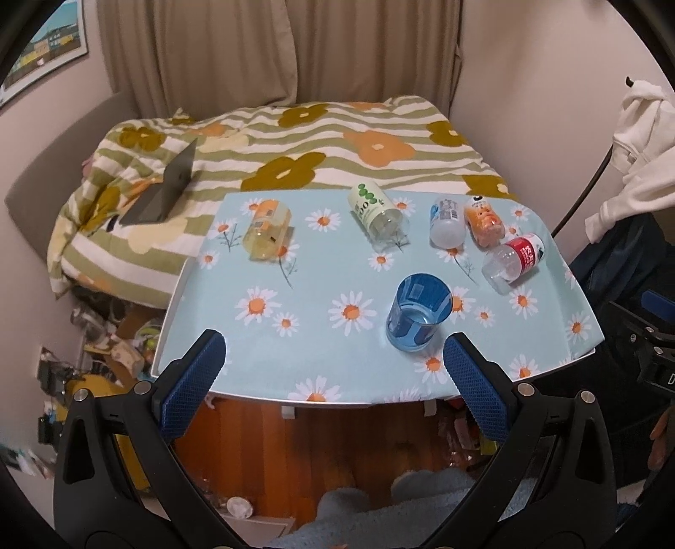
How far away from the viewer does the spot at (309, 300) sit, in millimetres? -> 360
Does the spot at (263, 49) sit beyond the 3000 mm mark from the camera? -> no
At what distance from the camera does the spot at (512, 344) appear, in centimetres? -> 30.4
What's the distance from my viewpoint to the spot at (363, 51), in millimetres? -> 1161
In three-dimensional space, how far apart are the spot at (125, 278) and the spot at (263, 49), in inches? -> 51.9
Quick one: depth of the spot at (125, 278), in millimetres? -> 676
